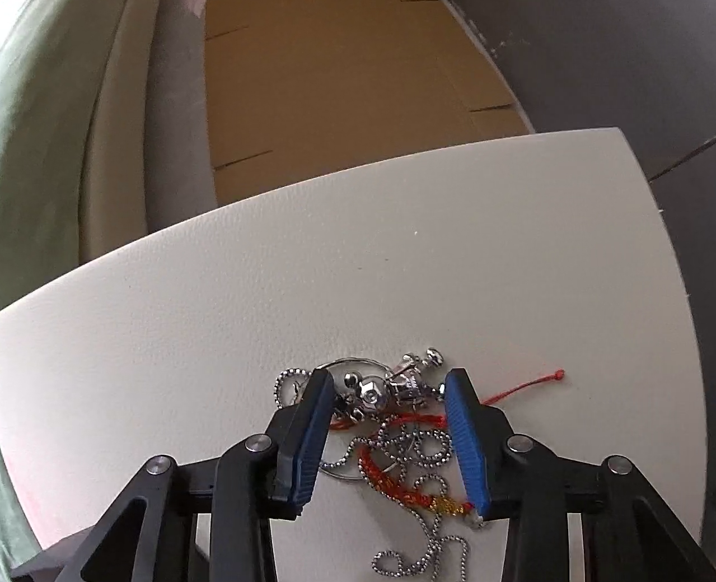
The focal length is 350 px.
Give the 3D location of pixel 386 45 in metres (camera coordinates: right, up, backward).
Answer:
(0.055, 0.579, -0.664)

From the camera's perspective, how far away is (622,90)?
37.2 cm

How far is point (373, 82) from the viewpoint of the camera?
64.3 cm

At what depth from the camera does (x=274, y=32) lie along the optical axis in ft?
2.174

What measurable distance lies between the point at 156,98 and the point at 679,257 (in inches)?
43.48

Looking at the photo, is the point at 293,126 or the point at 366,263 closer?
the point at 366,263

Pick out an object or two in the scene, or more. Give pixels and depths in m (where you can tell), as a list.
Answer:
- white counter (328, 262): 0.134 m
- red braided cord (402, 487)
- silver bead chain (430, 560)

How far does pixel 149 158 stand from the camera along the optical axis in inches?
23.41

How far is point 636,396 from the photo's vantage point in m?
0.129

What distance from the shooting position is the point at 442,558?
0.117 metres

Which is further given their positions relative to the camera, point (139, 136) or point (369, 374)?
point (139, 136)

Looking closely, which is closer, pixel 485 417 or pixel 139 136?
pixel 485 417

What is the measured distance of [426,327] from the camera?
0.132 meters

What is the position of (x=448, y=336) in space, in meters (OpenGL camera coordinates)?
(0.036, -0.018, -0.132)

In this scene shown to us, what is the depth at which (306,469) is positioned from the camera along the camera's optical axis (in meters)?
0.079

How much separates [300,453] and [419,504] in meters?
0.073

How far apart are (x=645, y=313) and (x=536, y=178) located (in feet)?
0.307

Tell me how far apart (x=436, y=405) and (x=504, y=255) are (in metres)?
0.069
